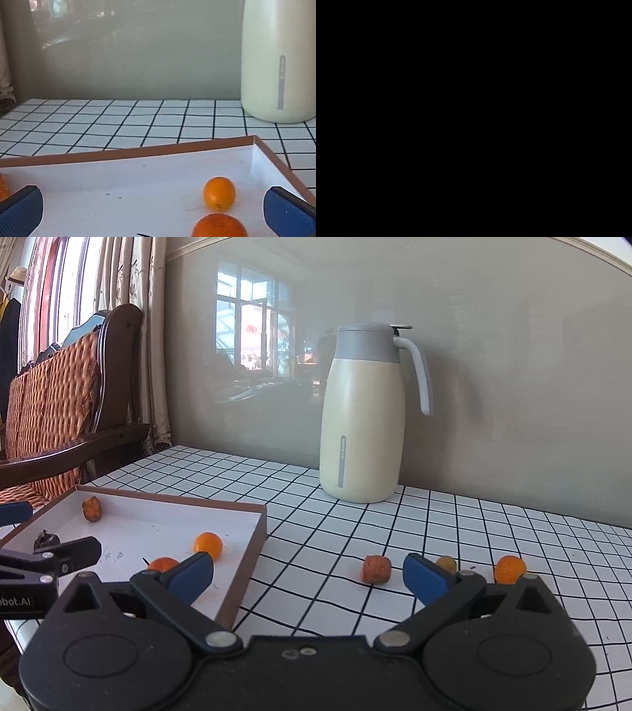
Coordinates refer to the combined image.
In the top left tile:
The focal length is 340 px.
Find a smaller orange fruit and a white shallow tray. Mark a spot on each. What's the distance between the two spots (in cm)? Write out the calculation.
Smaller orange fruit: pixel (218, 193), depth ≈ 29.5 cm
White shallow tray: pixel (279, 164), depth ≈ 30.2 cm
Difference across the image ≈ 6.5 cm
Depth difference = 30.2 - 29.5 = 0.7 cm
Straight-line distance = √(difference across the image² + depth difference²) = √(6.5² + 0.7²) = 6.5 cm
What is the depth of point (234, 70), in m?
0.613
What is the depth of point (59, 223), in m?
0.296
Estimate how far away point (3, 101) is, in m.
0.687
